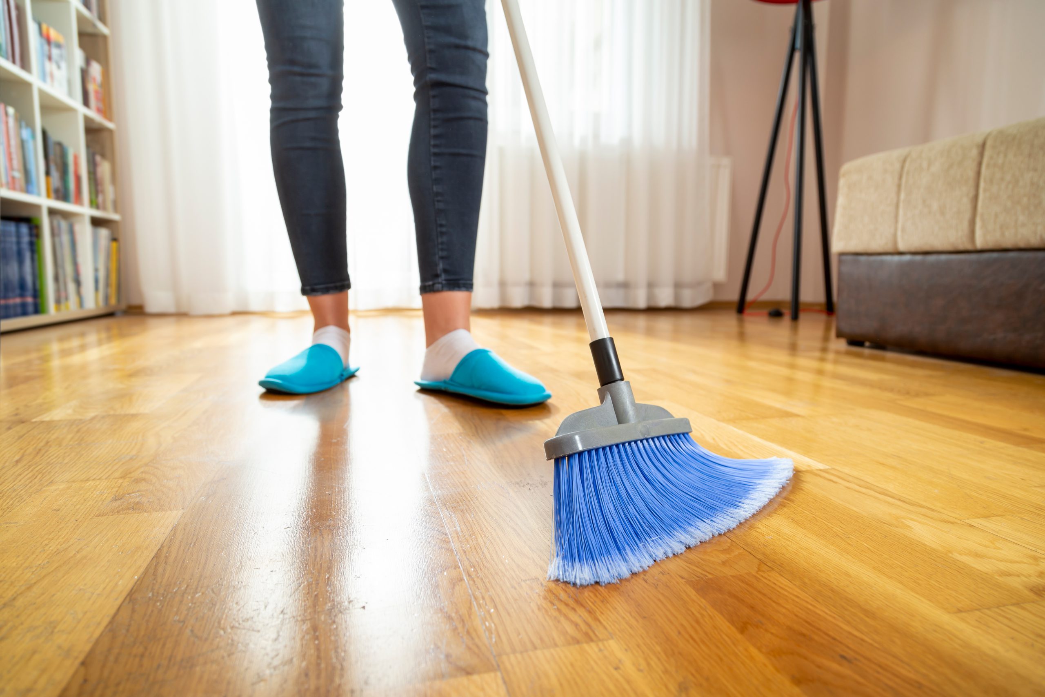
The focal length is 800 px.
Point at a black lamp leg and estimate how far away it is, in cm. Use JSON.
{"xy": [768, 159], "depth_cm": 304.7}
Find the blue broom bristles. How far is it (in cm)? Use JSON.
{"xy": [650, 505], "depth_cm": 92.3}
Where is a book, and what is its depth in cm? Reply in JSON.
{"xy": [28, 268], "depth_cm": 244.2}
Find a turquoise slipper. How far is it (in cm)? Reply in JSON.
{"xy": [490, 381], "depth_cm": 135.0}
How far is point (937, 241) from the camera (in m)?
1.806
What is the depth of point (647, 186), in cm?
334.4
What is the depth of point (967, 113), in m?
2.750
